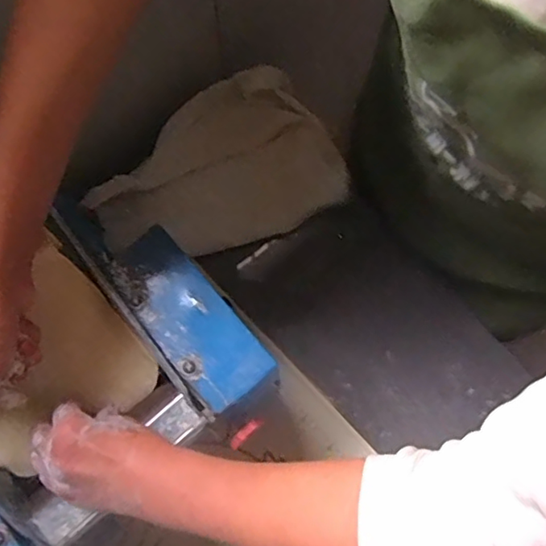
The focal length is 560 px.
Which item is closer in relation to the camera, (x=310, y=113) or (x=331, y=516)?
(x=331, y=516)

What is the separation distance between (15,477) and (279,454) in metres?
0.33

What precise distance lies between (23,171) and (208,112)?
46.6 centimetres

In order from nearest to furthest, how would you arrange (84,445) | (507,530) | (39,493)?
(507,530), (84,445), (39,493)

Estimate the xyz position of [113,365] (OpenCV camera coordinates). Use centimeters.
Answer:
(-14.5, 8.4, 51.4)

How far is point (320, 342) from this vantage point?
77.0 centimetres

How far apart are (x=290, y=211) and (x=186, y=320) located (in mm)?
347

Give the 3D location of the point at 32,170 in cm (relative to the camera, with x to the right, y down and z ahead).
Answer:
(-15.7, -6.7, 36.7)

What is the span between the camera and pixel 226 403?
1.573 ft

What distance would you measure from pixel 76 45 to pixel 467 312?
605 millimetres

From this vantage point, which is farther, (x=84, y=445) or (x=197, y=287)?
(x=197, y=287)

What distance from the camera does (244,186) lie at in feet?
2.65

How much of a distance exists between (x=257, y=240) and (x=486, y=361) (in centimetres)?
34.9

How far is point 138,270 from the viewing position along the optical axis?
0.51m

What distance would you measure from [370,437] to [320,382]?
0.309 feet

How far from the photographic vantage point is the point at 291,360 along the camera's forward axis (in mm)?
762

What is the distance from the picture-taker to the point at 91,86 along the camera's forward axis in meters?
0.37

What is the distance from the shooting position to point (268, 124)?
80.8 cm

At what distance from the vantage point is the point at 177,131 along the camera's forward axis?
31.08 inches

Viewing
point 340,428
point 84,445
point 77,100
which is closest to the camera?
point 77,100

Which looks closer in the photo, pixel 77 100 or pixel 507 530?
pixel 507 530

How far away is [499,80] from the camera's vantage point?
9.33 inches

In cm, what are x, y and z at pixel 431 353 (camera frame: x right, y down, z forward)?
(21.2, 10.9, 75.6)
